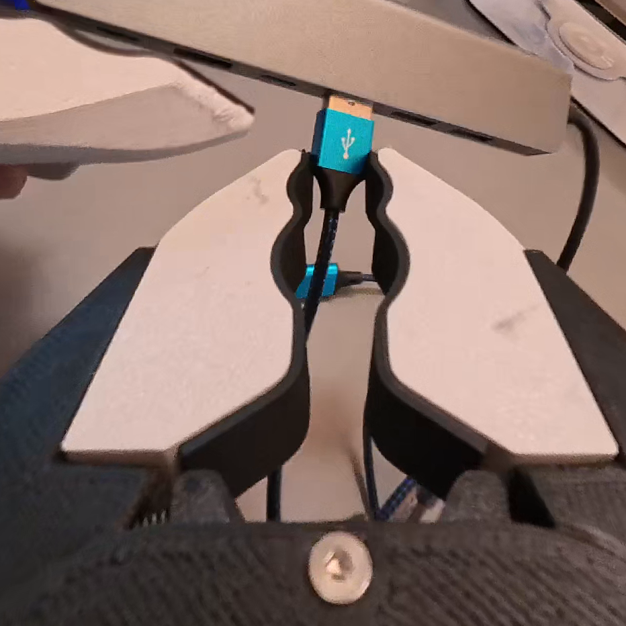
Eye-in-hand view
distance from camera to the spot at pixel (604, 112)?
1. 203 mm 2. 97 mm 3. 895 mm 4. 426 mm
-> 4. 426 mm
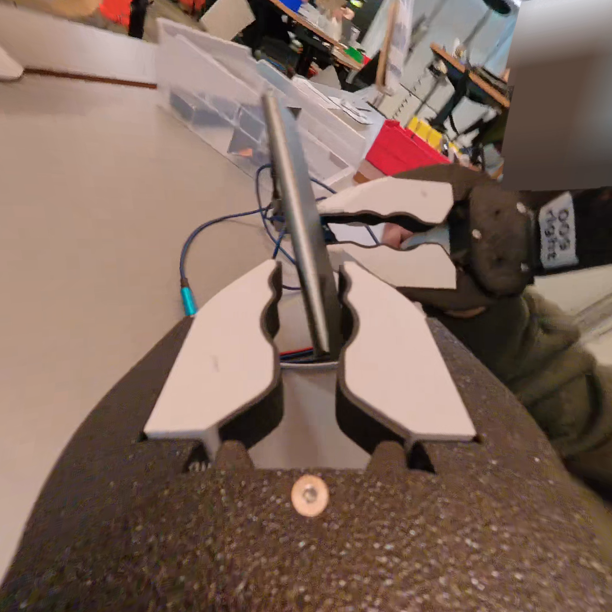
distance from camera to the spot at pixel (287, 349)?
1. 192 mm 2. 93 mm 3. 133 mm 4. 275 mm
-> 4. 275 mm
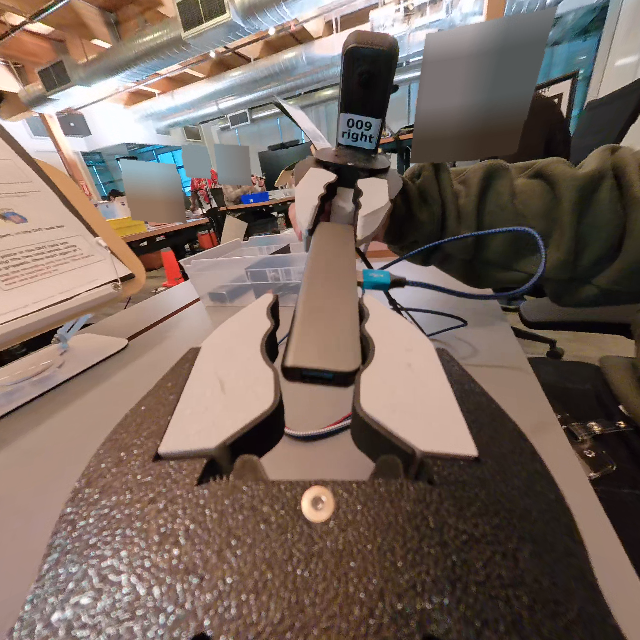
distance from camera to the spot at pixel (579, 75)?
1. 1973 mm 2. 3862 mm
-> 2. 3862 mm
